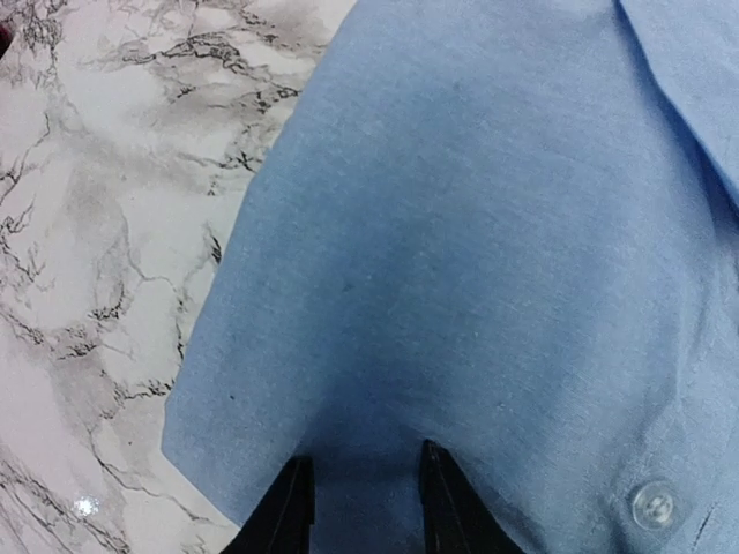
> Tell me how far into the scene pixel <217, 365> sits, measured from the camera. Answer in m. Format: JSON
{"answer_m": 0.111}
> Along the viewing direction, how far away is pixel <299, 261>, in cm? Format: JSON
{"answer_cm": 10.6}
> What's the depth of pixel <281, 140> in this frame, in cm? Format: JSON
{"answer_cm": 11.2}
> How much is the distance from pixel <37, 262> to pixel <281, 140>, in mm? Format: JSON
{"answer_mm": 122}
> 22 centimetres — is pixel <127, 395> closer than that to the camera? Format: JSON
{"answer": true}
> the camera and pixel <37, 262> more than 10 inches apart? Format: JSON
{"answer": false}
